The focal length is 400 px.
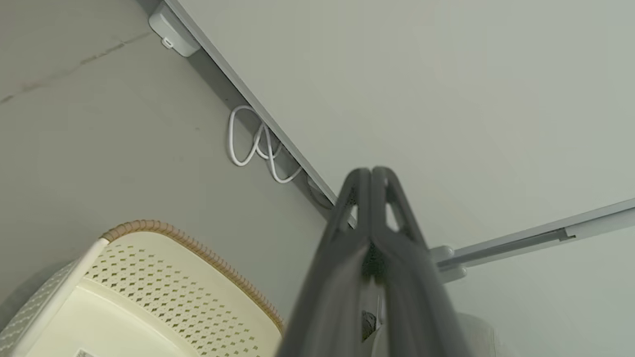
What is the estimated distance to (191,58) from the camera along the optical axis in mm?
800

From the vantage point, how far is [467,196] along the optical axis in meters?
0.815

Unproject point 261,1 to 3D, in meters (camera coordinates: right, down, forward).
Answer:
(-0.092, -0.294, 0.664)

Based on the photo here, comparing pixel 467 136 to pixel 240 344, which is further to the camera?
pixel 467 136

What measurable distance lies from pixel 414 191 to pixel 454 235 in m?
0.158

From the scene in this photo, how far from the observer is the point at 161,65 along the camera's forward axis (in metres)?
0.736

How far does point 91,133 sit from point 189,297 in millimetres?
269

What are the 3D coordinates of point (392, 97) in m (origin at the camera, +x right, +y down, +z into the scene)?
(0.137, -0.149, 0.713)

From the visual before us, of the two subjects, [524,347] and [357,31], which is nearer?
[357,31]

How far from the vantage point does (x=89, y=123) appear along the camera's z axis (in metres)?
0.601

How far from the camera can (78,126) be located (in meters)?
0.587

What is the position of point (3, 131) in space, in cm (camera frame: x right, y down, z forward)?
(-36.5, -5.6, 51.4)

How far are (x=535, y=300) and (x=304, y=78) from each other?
2.595 ft

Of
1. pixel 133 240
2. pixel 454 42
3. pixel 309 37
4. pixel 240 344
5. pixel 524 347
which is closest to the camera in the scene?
pixel 133 240

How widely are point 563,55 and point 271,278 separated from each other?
64.6 centimetres

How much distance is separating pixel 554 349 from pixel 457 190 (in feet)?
2.071

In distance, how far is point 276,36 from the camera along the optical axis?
0.697 metres

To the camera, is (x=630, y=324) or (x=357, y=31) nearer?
(x=357, y=31)

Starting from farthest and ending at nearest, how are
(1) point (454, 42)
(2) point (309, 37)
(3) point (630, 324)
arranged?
(3) point (630, 324), (2) point (309, 37), (1) point (454, 42)

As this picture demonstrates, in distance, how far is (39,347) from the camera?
1.512 ft

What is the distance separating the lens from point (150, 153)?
66.3 centimetres

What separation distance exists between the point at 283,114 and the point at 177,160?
21.1 cm

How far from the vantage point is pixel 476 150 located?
73.8cm
